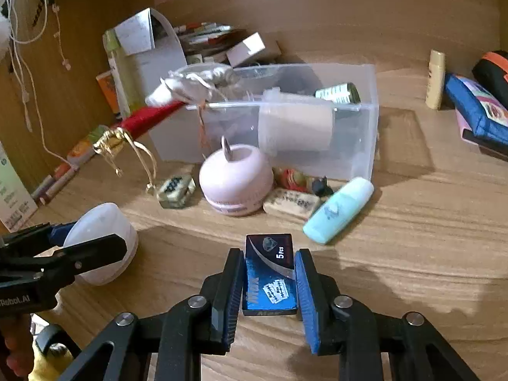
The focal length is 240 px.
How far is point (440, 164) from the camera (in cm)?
20.7
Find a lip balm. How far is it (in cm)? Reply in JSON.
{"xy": [436, 80], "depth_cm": 27.7}
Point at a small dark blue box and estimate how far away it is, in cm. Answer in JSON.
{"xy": [269, 273], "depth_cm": 11.3}
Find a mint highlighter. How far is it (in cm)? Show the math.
Position in the image: (338, 209)
Edges: (328, 198), (352, 221)
Apparent span = sqrt((352 - 328)^2 + (221 - 198)^2) = 33 px
True span: about 2.5 cm
Distance from the camera = focal length * true span / apparent span = 240 * 2.5 / 33 = 18.2 cm
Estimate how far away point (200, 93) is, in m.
0.213
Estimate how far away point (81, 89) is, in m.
0.343
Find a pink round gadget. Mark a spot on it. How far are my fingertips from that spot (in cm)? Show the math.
Where the fingertips would meet: pixel (269, 262), depth: about 12.9 cm
Pink round gadget: pixel (236, 180), depth: about 17.7 cm
Forward = object depth - fingertip depth = 17.7 - 12.9 = 4.8 cm
Right of the fingertips: about -2.4 cm
Down from the fingertips: about -4.8 cm
Distance = sqrt(forward^2 + right^2 + down^2) = sqrt(4.8^2 + (-2.4)^2 + (-4.8)^2) = 7.2 cm
